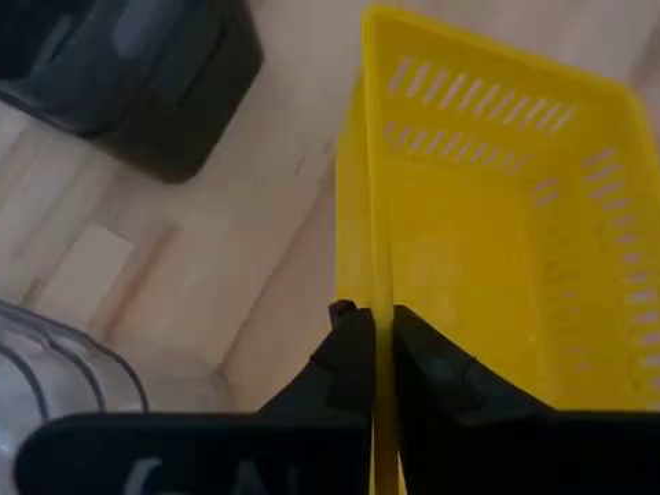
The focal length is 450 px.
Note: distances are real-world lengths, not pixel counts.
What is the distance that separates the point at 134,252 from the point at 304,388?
0.884ft

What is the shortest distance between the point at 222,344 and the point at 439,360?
8.84 inches

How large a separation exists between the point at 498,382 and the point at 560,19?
31.6 cm

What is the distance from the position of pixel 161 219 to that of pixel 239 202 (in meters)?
0.056

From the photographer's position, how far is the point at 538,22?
0.977ft

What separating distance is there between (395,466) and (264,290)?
0.204 metres

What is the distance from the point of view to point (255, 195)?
0.299m

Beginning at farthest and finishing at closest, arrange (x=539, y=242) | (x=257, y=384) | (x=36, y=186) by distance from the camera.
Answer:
(x=36, y=186) → (x=257, y=384) → (x=539, y=242)

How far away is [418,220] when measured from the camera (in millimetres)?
195

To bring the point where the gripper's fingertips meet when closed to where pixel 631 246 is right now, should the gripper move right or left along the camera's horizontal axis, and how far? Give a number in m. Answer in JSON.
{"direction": "right", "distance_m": 0.102}

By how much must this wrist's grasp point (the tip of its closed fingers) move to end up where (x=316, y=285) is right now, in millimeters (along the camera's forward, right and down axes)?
(170, -21, 4)

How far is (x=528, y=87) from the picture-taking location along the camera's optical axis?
0.577 ft

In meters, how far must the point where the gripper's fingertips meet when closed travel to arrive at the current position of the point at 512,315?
0.107

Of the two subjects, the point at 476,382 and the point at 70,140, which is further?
the point at 70,140

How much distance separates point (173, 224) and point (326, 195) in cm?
10.5

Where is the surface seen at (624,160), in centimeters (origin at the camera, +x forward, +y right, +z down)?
(17.2, 11.7, -3.5)

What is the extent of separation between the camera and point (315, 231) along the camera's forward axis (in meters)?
0.287

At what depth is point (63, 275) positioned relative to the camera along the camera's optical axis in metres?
0.305

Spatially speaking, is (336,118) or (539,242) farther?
(336,118)

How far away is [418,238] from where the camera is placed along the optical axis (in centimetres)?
19.2

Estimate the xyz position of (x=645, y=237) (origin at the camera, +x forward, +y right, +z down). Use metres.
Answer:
(0.161, 0.117, -0.004)

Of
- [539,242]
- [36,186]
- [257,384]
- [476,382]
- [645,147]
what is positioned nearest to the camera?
[476,382]

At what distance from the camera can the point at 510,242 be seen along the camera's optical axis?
0.674 ft

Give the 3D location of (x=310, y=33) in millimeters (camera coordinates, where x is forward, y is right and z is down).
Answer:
(323, -14, -155)

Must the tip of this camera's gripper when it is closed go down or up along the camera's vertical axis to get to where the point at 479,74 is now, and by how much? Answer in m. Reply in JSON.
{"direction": "up", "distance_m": 0.087}

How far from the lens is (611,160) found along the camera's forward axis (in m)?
0.178
